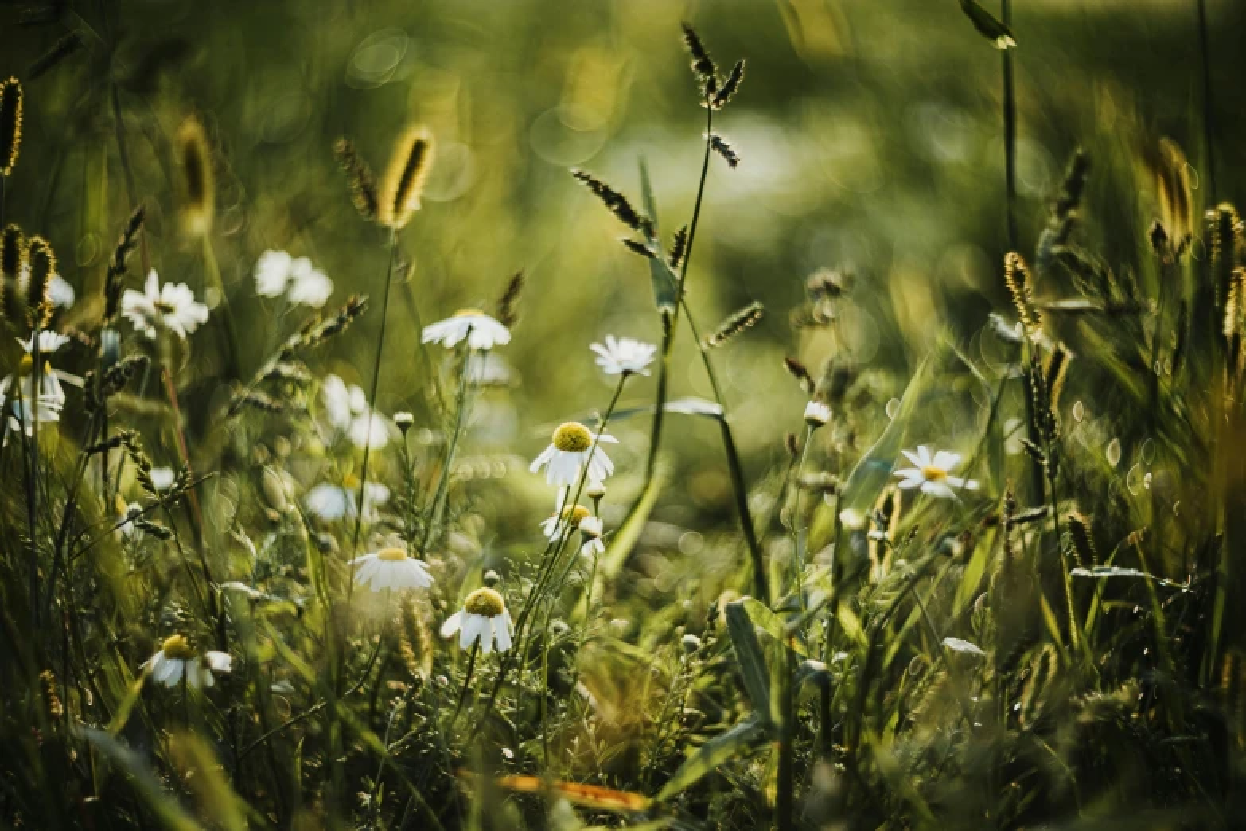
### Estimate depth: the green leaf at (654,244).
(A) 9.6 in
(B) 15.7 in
B

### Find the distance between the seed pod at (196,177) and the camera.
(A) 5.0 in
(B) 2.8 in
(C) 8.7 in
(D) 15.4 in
D

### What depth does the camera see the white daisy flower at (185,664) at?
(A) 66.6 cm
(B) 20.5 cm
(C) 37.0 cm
C

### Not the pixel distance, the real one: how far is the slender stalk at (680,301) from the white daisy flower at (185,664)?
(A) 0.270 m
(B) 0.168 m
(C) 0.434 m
B

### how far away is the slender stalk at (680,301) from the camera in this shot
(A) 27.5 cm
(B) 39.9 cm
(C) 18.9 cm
B

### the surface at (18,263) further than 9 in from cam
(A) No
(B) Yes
B

